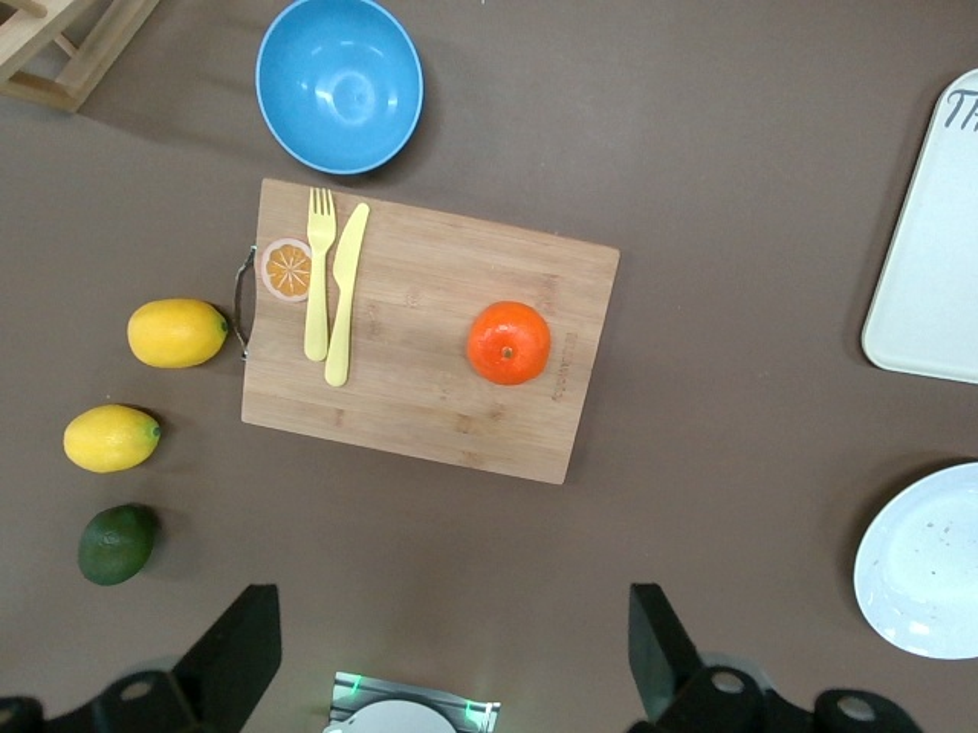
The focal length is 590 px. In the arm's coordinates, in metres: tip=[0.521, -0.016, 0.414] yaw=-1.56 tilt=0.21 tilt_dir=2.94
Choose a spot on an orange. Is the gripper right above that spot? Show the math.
Orange: at (508, 351)
Where the gripper would land: (499, 326)
Offset right in the picture ≈ 0.007 m
Offset up in the picture ≈ -0.021 m
Picture right, in the arm's axes = (cos(yaw), sin(yaw)) = (cos(-1.56), sin(-1.56)) = (0.011, -1.000)
Picture up, in the arm's axes = (-sin(yaw), cos(yaw)) = (1.000, 0.011)
Move = offset right × picture right + offset up × picture up = 0.007 × (0.011, -1.000) + (-0.021) × (1.000, 0.011) = (-0.021, -0.007) m
Goal = tip + move = (0.521, -0.016) + (-0.021, -0.007) = (0.500, -0.023) m
Distance to move = √((-0.021)² + (-0.007)²) = 0.022 m
Lined up (within 0.02 m)? 0.022 ≥ 0.02, so no
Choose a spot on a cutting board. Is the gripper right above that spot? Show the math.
Cutting board: at (416, 400)
Where the gripper would land: (499, 326)
Offset right in the picture ≈ -0.084 m
Offset up in the picture ≈ -0.084 m
Picture right, in the arm's axes = (cos(yaw), sin(yaw)) = (cos(-1.56), sin(-1.56)) = (0.011, -1.000)
Picture up, in the arm's axes = (-sin(yaw), cos(yaw)) = (1.000, 0.011)
Move = offset right × picture right + offset up × picture up = -0.084 × (0.011, -1.000) + (-0.084) × (1.000, 0.011) = (-0.085, 0.083) m
Goal = tip + move = (0.521, -0.016) + (-0.085, 0.083) = (0.436, 0.067) m
Distance to move = √((-0.085)² + 0.083²) = 0.119 m
Lined up (within 0.02 m)? 0.119 ≥ 0.02, so no
